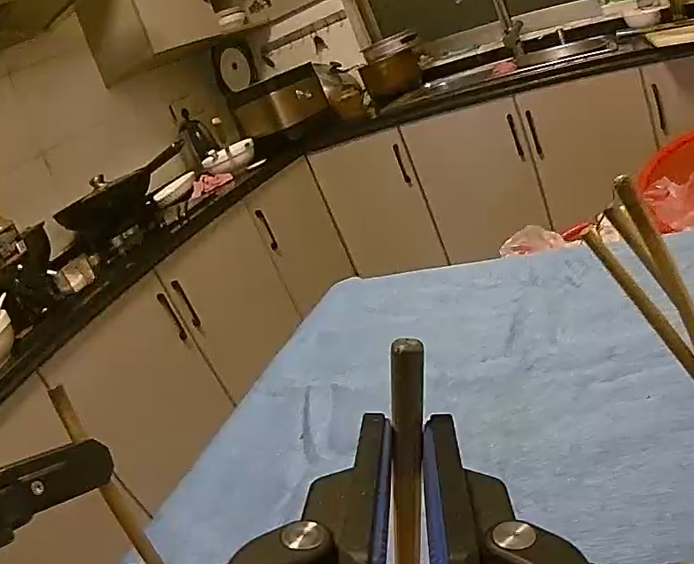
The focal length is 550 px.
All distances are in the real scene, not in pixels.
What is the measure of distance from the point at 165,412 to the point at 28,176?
2.876 feet

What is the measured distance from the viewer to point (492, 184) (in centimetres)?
156.9

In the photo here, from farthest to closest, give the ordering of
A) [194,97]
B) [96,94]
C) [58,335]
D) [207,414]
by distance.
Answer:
[194,97]
[96,94]
[207,414]
[58,335]

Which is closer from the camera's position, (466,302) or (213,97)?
(466,302)

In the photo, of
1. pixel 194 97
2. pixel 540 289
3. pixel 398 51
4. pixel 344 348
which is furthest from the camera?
pixel 194 97

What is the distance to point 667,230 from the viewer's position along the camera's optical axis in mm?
674

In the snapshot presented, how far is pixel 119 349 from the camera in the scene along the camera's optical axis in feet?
3.648

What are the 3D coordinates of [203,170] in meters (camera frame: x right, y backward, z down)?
(-0.478, -1.735, -0.365)

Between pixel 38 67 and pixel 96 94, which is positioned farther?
pixel 96 94

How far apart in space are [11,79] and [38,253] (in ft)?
2.363

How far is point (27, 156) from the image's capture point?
145.3 centimetres

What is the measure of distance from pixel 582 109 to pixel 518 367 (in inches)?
44.81

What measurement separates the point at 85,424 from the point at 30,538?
0.272 m

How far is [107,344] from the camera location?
1088 mm

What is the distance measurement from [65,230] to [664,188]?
159.4 cm

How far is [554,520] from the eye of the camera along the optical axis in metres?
0.302

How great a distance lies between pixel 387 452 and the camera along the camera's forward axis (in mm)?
108

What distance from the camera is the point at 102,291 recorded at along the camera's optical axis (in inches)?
43.15

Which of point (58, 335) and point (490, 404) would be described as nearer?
point (490, 404)

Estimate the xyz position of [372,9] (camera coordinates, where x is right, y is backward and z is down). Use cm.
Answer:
(8.6, -203.9, -111.8)

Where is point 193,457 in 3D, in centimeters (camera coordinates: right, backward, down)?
(-37.8, -124.2, 42.1)

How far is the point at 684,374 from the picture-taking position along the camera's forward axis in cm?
35.4

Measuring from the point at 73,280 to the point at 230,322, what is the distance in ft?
1.456
